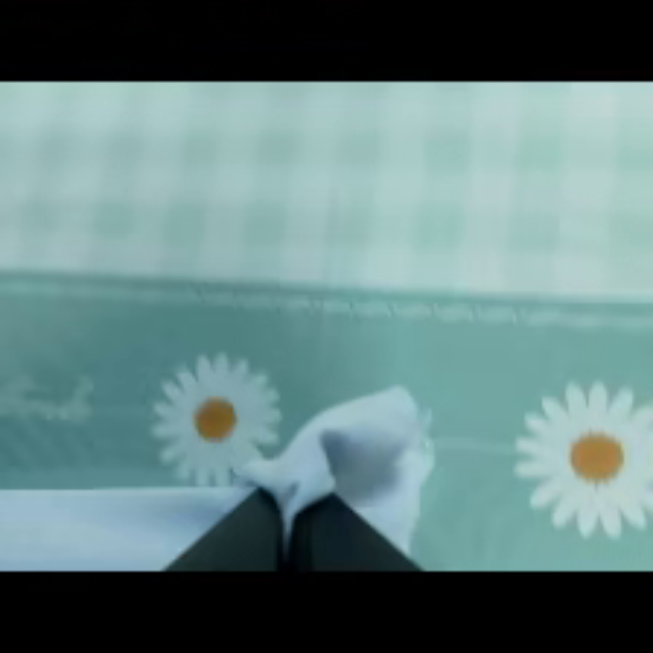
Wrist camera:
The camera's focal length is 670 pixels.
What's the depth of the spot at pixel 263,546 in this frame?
14.4 centimetres
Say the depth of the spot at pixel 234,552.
13.8 centimetres
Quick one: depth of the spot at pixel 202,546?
14.0 centimetres
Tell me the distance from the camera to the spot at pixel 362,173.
48.2 centimetres
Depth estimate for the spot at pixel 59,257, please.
49.1 centimetres
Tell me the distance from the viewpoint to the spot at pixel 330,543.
14.5 centimetres
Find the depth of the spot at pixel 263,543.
14.5 centimetres
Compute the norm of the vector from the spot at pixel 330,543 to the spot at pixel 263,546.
1.5 centimetres
